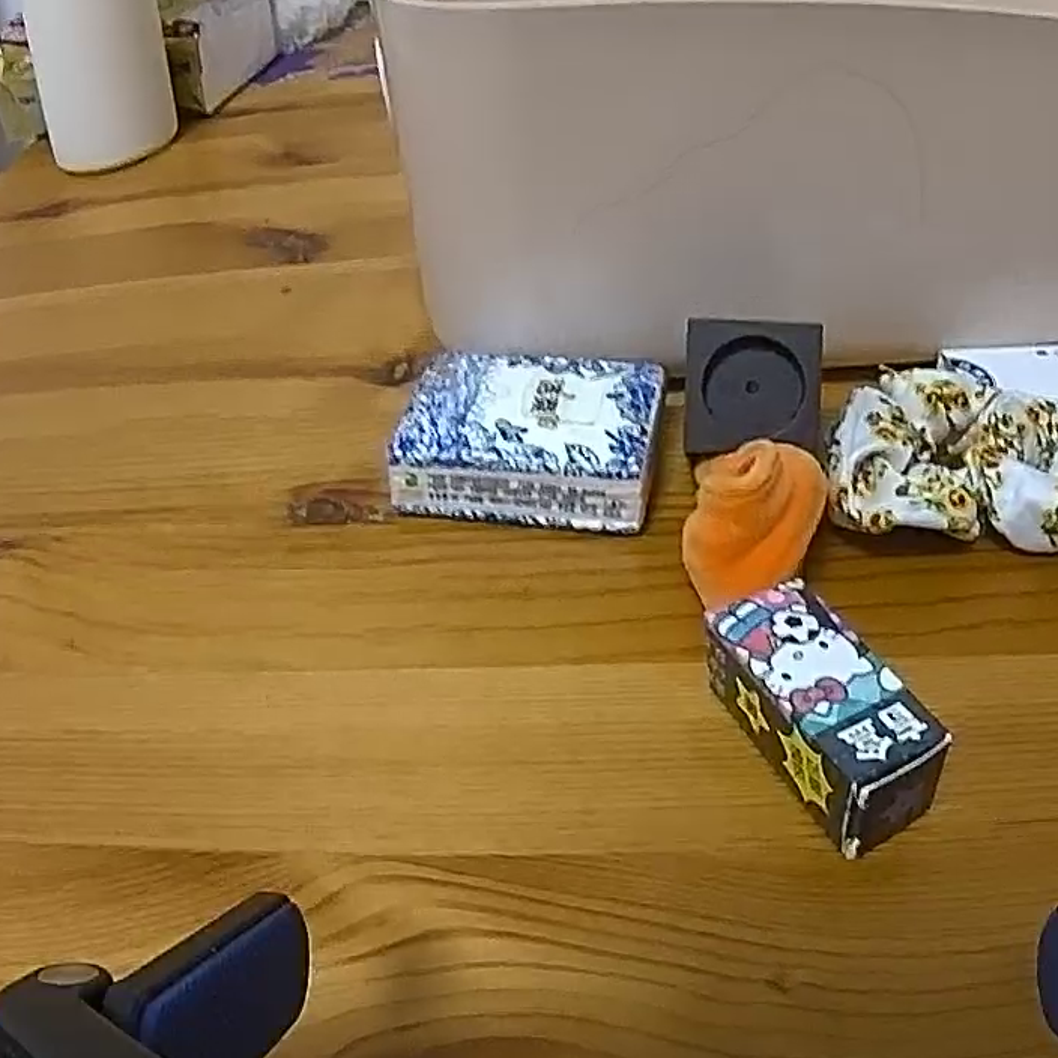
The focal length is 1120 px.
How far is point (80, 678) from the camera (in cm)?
23.1
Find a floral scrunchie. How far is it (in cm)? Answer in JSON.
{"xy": [979, 463], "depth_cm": 26.2}
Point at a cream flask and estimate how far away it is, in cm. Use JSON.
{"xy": [92, 20], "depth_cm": 38.6}
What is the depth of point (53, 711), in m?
0.224
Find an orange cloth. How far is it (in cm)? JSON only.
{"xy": [753, 516], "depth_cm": 22.1}
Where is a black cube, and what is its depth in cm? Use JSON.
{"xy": [753, 388], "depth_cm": 26.0}
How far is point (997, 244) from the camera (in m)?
0.281
